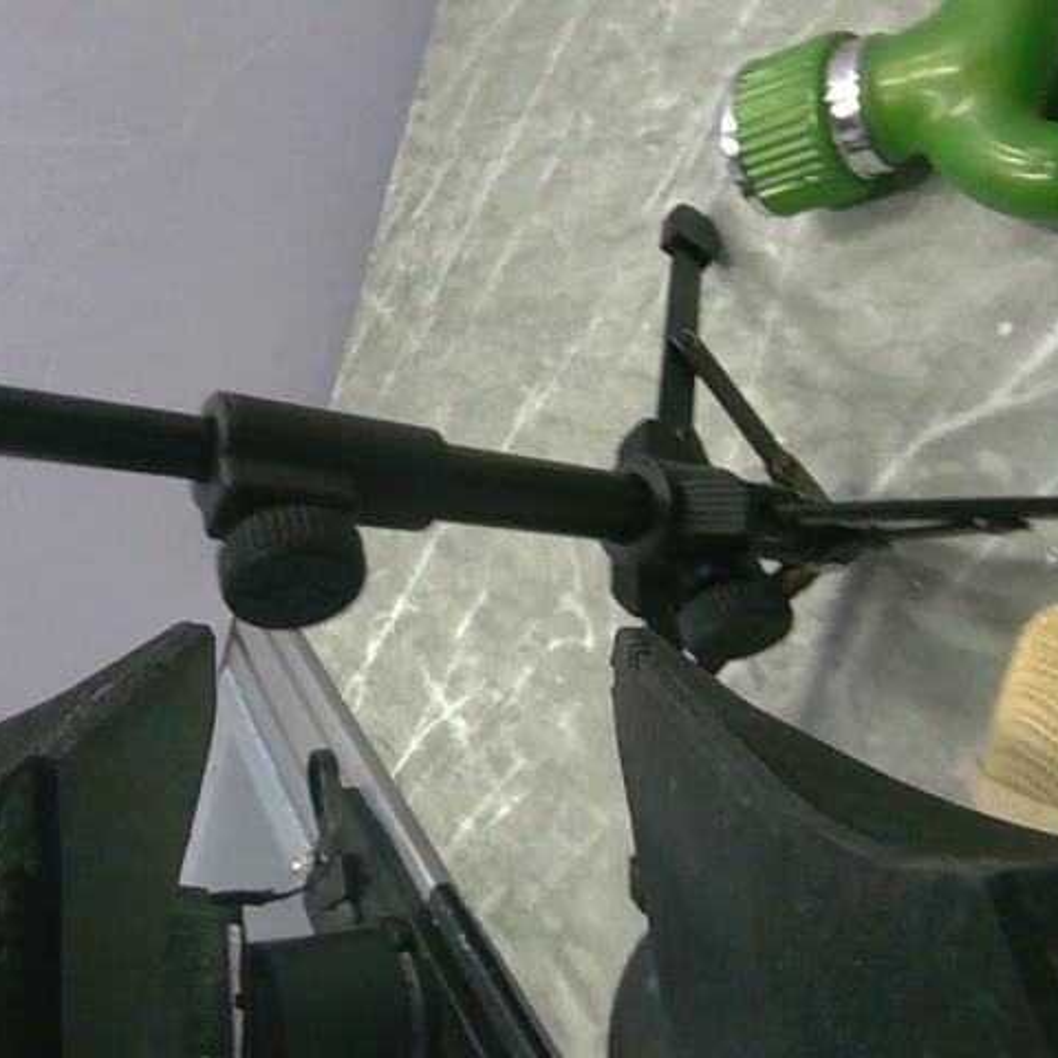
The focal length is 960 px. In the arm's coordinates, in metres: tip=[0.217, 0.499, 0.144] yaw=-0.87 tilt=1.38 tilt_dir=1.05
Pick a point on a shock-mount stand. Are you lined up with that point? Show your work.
Shock-mount stand: at (303, 472)
Where the gripper would land if lowered vertically: (410, 644)
Error right in the image ≈ -0.001 m
Error up in the image ≈ 0.025 m
Image right, in the arm's axes = (cos(yaw), sin(yaw)) = (cos(-0.87), sin(-0.87)) = (0.645, -0.764)
Image up, in the arm's axes = (-sin(yaw), cos(yaw)) = (0.764, 0.645)
Move = error right × image right + error up × image up = -0.001 × (0.645, -0.764) + 0.025 × (0.764, 0.645) = (0.018, 0.017) m
Target = tip + move = (0.217, 0.499) + (0.018, 0.017) = (0.235, 0.516) m
Distance to move = √(0.018² + 0.017²) = 0.025 m
Lined up (within 0.02 m)? 0.025 ≥ 0.02, so no
